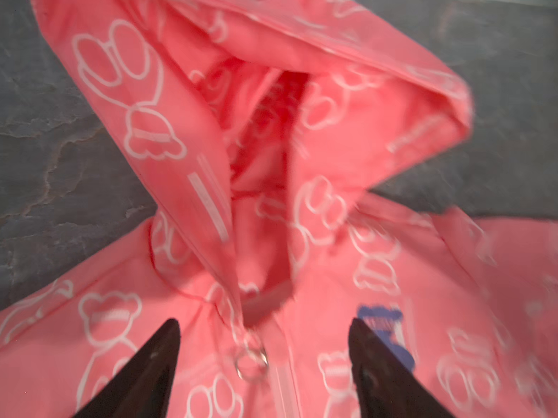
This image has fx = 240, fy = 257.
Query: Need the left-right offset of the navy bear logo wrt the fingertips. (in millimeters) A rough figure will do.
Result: right 93
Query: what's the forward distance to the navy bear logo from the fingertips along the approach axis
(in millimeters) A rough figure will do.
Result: 64
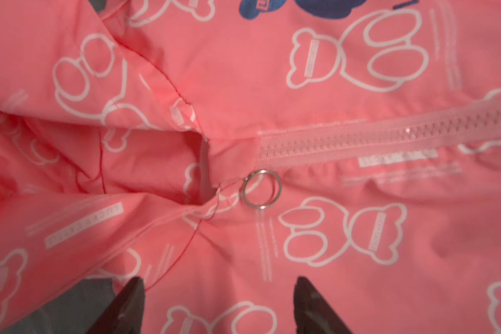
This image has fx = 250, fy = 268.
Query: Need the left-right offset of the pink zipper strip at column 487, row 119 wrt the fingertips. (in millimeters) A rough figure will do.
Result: right 127
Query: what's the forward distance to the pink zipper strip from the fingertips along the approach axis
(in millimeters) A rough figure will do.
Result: 48
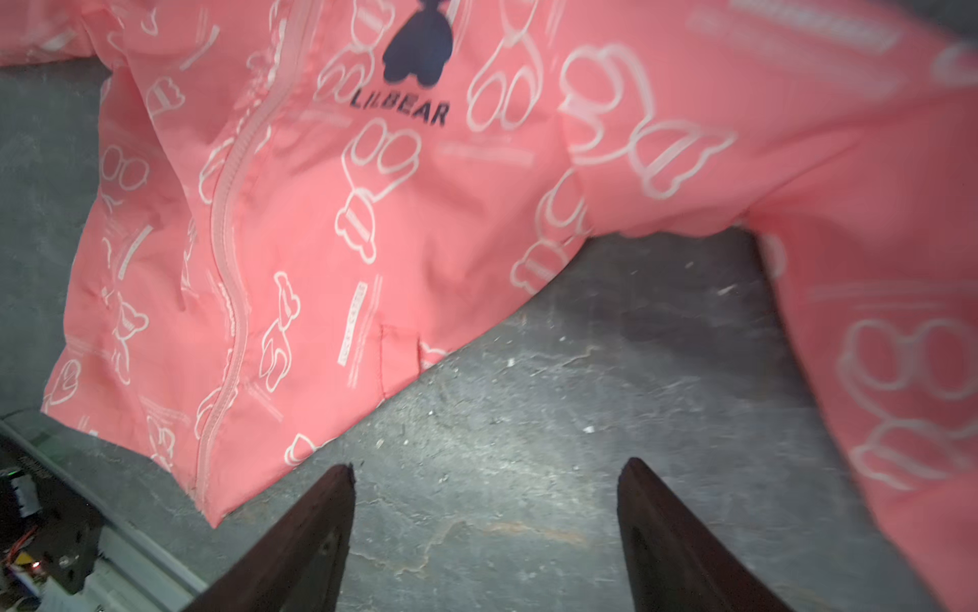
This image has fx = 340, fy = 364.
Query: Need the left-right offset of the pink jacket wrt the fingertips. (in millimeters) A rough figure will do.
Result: left 61
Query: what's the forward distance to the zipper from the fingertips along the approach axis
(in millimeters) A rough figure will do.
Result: 212
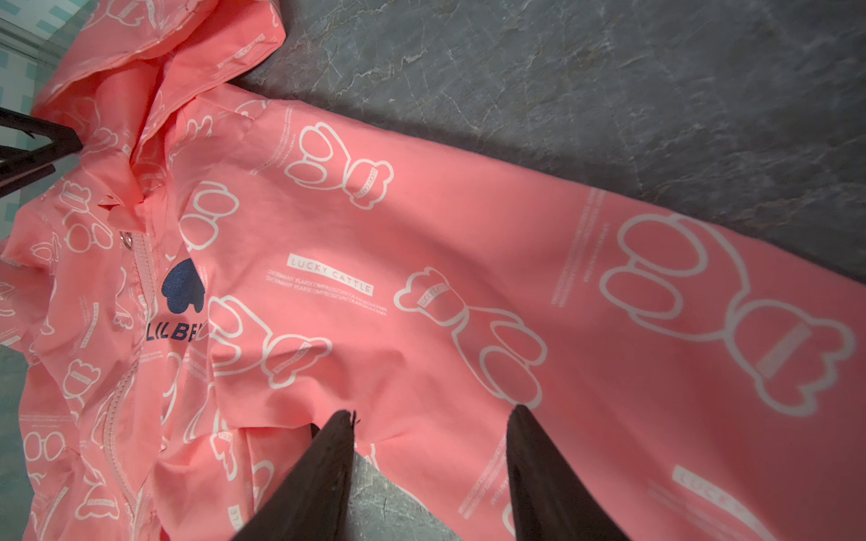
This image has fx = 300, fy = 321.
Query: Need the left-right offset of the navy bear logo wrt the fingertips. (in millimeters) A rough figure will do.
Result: left 169
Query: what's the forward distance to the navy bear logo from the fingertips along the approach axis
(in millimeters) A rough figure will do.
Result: 115
